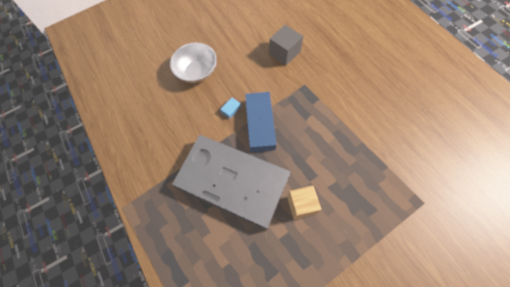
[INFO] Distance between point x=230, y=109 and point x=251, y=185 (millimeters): 152
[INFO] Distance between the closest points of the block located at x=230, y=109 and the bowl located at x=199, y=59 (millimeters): 61
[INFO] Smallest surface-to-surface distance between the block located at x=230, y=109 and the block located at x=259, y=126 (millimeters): 10
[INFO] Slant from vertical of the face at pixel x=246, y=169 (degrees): 90
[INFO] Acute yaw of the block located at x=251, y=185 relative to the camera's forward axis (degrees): 66
